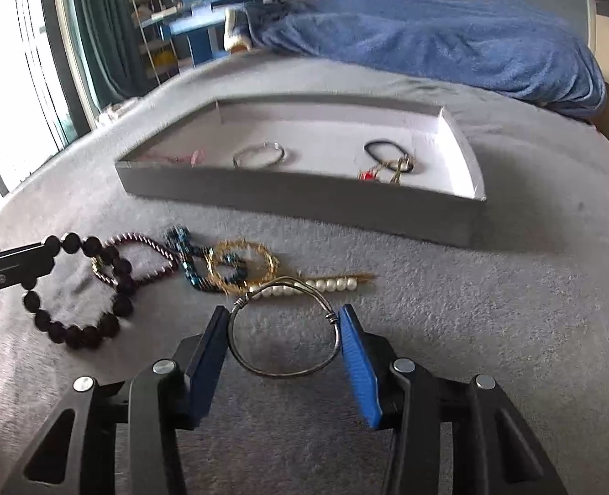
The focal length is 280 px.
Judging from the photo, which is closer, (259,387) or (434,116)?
(259,387)

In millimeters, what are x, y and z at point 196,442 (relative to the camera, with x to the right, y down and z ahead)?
(-42, 79, 87)

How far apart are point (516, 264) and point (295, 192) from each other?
0.154 m

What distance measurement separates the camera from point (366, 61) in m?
0.729

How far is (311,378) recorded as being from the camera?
0.360ft

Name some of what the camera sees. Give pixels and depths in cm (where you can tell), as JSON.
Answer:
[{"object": "small purple bead bracelet", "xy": [148, 243]}, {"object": "grey tray", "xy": [299, 197], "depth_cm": 17.0}, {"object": "pearl pin", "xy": [322, 286], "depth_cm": 14.2}, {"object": "pink cord", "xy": [180, 157]}, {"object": "silver wire bangle", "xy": [285, 373]}, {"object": "teal bead strand", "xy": [189, 261]}]

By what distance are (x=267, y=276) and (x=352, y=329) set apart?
6.3cm

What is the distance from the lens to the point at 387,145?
10.08 inches

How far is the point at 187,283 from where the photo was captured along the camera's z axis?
0.150 meters

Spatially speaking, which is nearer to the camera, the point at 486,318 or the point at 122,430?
the point at 122,430

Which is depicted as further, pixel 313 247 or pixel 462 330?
pixel 313 247

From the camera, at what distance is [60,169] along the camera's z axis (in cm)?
30.2

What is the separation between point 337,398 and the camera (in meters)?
0.103

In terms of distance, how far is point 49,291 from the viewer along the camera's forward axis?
0.145m

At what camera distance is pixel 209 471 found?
7.8cm

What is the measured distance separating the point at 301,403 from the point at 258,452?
0.089 ft

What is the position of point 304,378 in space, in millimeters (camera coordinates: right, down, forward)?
(1, 55, 110)

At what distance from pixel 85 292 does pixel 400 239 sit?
0.692ft
